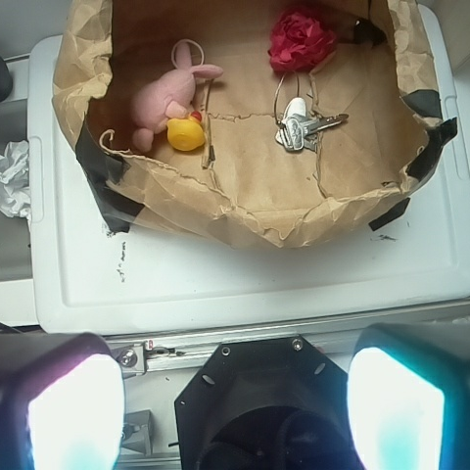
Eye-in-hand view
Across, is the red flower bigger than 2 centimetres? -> Yes
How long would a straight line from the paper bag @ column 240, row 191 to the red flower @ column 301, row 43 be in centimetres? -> 13.7 centimetres
